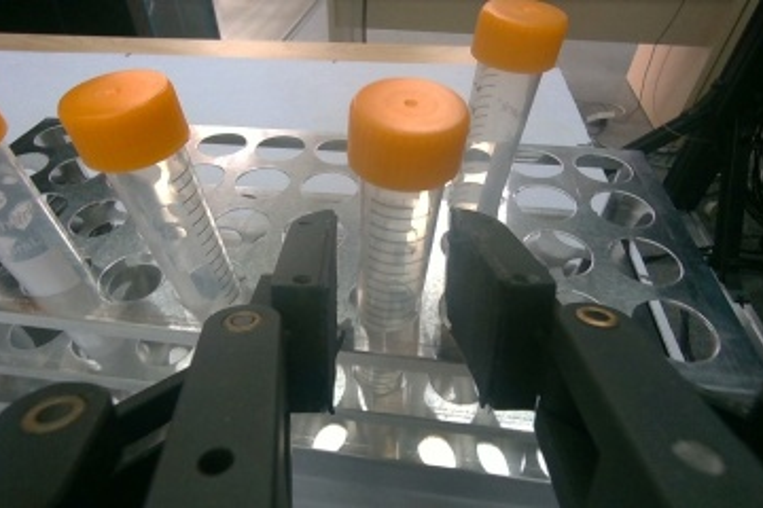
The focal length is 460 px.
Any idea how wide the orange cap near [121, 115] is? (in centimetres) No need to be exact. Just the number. 2
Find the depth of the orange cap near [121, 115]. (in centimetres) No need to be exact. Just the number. 8
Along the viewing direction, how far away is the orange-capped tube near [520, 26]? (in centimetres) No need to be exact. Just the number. 10
